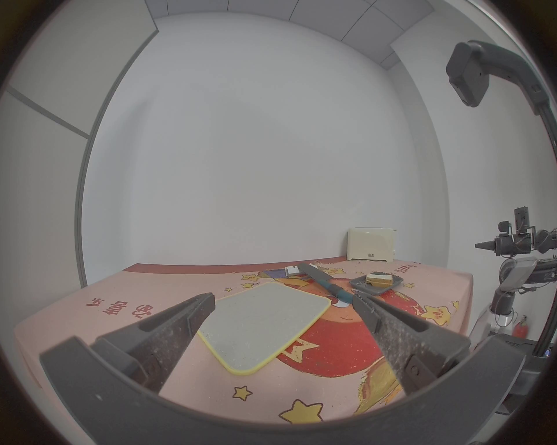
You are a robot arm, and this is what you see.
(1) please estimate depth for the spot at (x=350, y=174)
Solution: 0.66 m from the camera.
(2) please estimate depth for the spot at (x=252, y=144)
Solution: 0.57 m from the camera.
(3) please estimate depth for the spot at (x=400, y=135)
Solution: 0.67 m from the camera.
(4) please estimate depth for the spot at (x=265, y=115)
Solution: 0.56 m from the camera.
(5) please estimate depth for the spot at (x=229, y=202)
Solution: 0.59 m from the camera.
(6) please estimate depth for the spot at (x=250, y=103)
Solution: 0.53 m from the camera.
